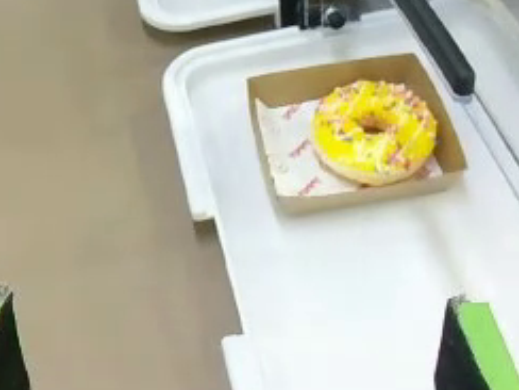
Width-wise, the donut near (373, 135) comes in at 9.3 centimetres.
